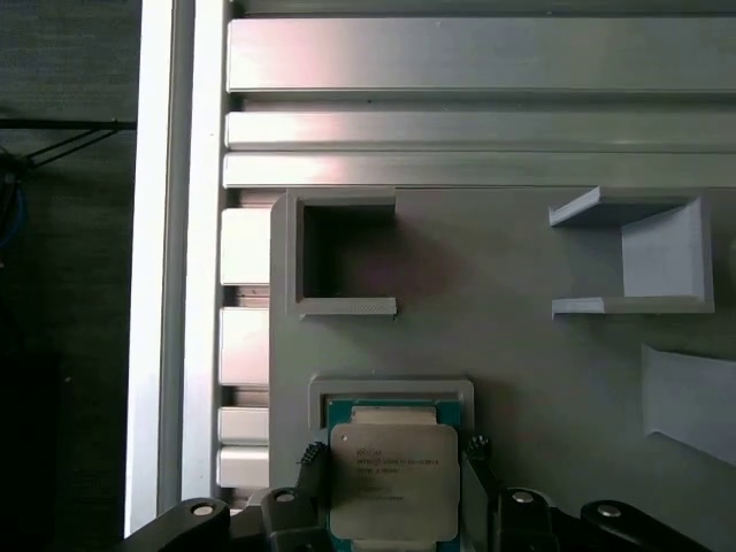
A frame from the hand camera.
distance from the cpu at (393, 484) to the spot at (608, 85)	17 centimeters
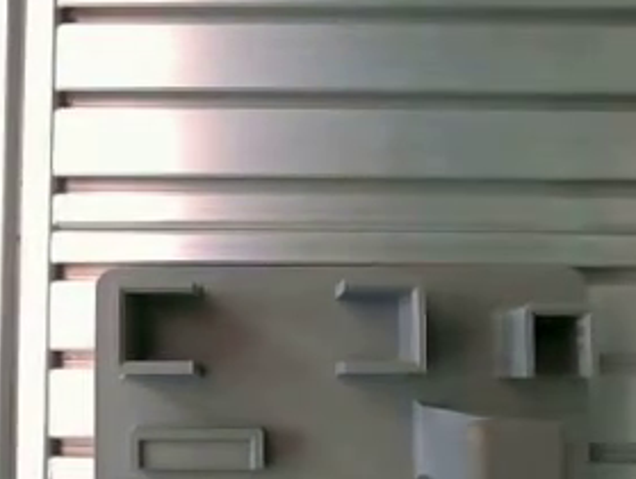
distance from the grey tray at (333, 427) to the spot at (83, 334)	12 centimeters
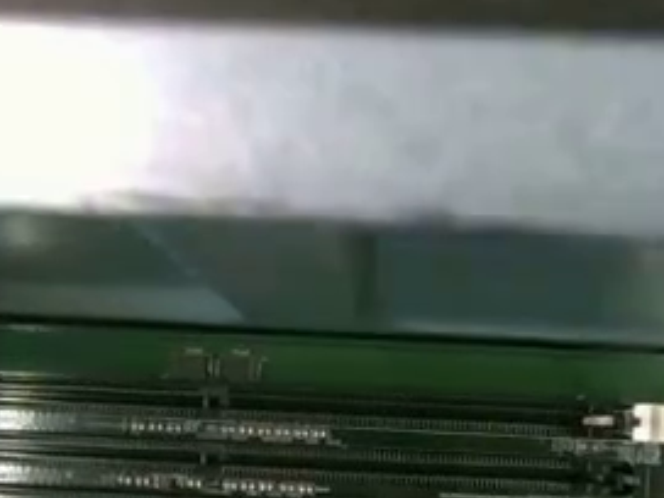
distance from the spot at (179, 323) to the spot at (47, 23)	15 centimeters
